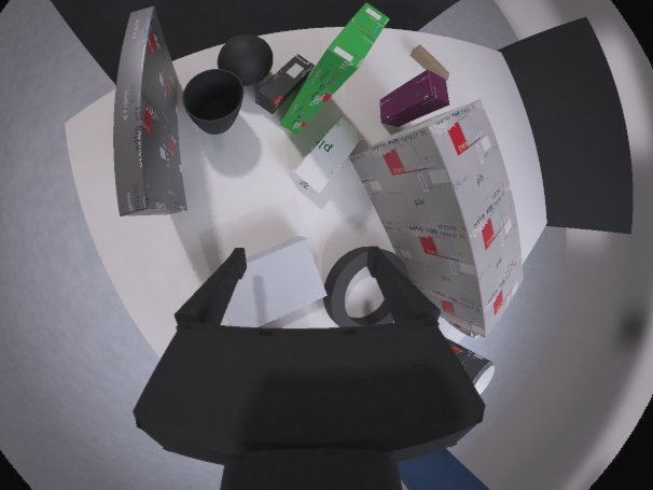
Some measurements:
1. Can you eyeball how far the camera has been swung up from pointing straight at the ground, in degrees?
approx. 23°
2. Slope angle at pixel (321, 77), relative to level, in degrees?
approx. 90°
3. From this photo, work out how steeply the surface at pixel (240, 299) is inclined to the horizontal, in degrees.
approx. 0°
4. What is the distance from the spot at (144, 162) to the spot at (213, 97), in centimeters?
approx. 13.7 cm
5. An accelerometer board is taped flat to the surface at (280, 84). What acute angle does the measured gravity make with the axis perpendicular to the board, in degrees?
approx. 0°
